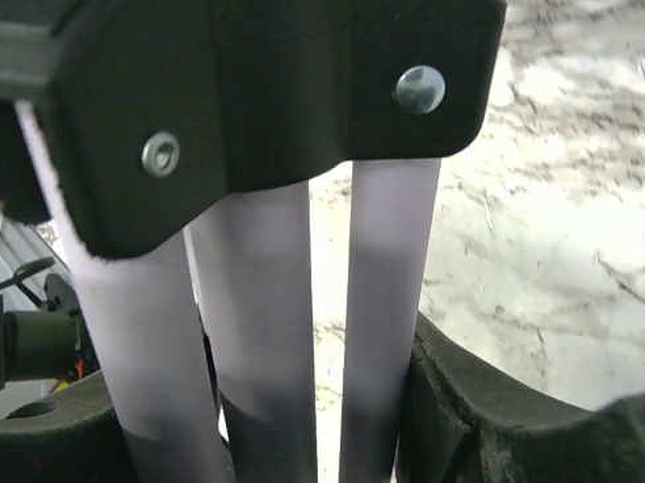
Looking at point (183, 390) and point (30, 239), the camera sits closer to point (183, 390).
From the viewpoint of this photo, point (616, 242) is 0.20 m away.
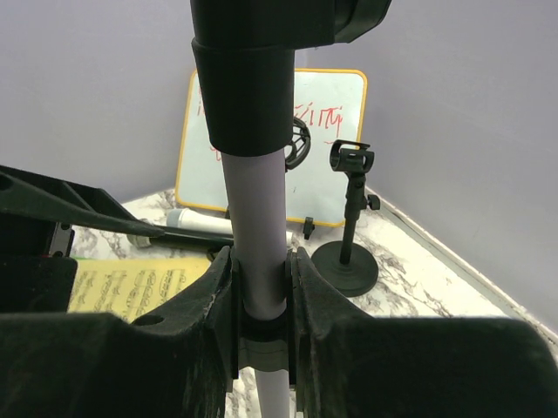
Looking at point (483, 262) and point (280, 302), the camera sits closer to point (280, 302).
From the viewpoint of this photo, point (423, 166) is 0.60 m away.
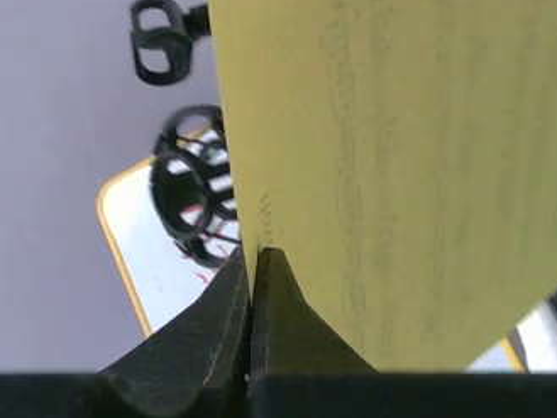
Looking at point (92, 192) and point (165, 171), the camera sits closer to point (165, 171).
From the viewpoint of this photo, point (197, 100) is 0.68 m away.
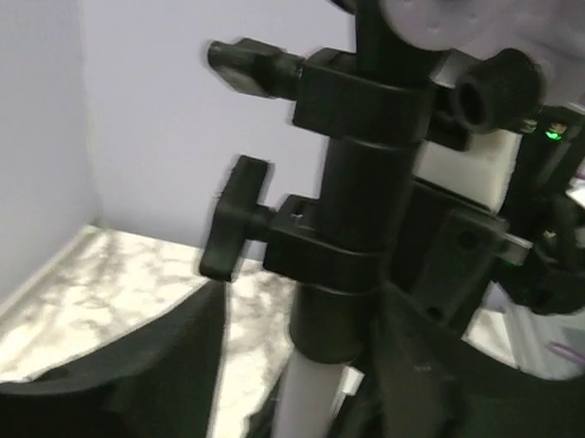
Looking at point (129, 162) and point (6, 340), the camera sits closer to point (6, 340).
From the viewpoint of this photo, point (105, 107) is 0.76 m away.
